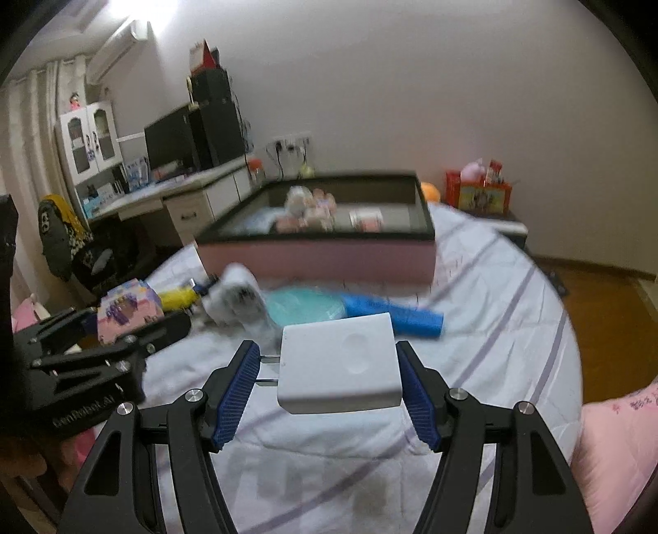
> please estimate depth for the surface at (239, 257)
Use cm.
It's roughly 28.4 cm from the lens.
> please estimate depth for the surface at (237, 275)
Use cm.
It's roughly 22.3 cm from the lens.
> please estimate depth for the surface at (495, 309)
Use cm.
It's roughly 19.4 cm from the lens.
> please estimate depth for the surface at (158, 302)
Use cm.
It's roughly 14.3 cm from the lens.
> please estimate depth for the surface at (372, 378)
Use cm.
It's roughly 8.9 cm from the lens.
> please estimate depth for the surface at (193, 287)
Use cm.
It's roughly 24.9 cm from the lens.
